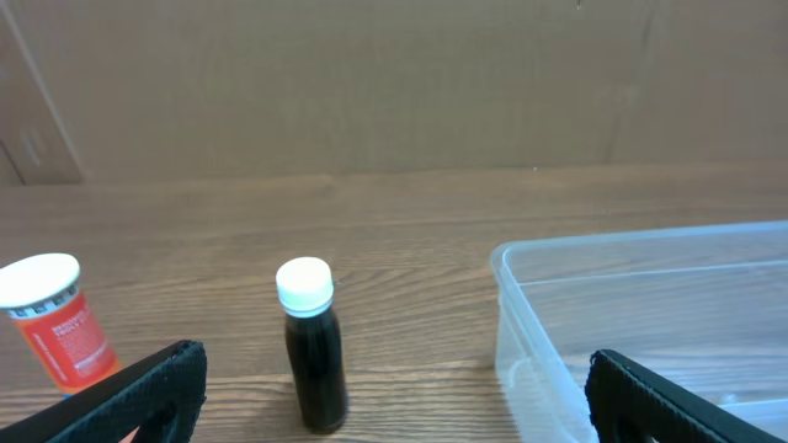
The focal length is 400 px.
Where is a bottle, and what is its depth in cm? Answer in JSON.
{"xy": [304, 284], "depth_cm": 20.9}
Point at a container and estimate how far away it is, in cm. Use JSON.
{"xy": [42, 297], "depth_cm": 17.4}
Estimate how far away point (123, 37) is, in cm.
49.5
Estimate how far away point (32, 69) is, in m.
0.509
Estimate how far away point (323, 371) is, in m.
0.225
